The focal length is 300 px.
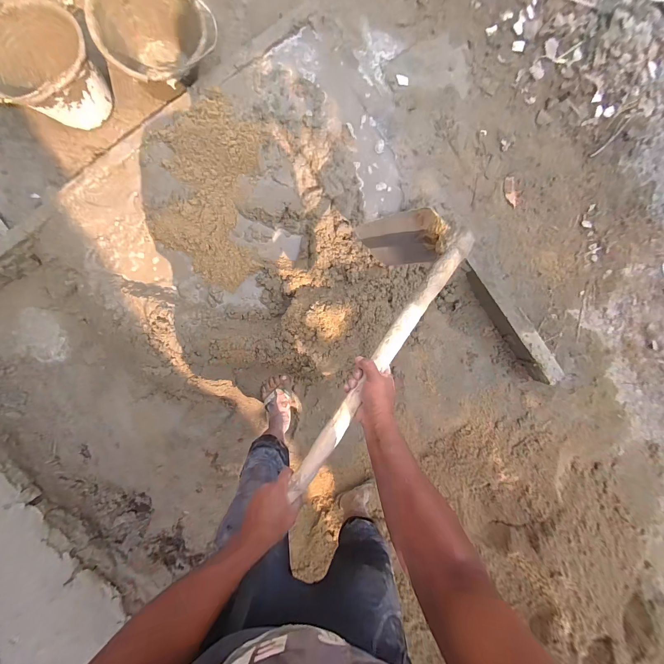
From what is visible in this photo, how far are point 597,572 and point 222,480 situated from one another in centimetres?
157.8

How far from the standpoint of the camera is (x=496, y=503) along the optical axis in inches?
50.19

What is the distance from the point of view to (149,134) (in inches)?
36.76

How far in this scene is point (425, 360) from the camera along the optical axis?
1.249 metres

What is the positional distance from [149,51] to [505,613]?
1649mm

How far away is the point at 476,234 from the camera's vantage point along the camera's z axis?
118.5cm

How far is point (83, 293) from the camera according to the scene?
962mm

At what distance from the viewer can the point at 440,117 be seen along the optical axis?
1138 mm

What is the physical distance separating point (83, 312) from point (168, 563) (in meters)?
1.014

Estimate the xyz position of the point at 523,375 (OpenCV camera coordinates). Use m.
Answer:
(0.826, 0.190, 1.292)

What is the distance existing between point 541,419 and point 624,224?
0.872 m

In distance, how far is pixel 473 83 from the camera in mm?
1142

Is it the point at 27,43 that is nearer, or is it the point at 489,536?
the point at 27,43

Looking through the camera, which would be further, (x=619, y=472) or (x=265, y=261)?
(x=619, y=472)

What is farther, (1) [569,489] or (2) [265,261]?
(1) [569,489]

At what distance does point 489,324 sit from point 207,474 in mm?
1292

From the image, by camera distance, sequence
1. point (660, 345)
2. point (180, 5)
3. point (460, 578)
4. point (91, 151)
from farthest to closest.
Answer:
point (660, 345)
point (91, 151)
point (180, 5)
point (460, 578)

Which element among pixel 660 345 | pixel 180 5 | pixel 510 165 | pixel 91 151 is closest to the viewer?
pixel 180 5

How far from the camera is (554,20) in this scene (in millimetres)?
1127

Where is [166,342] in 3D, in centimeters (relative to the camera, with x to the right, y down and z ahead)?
(-52.7, 3.5, 95.2)

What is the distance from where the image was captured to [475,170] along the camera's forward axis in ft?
3.771

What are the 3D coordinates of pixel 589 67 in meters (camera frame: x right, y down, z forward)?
(0.988, -1.015, 1.147)

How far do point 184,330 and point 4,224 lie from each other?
0.743 meters
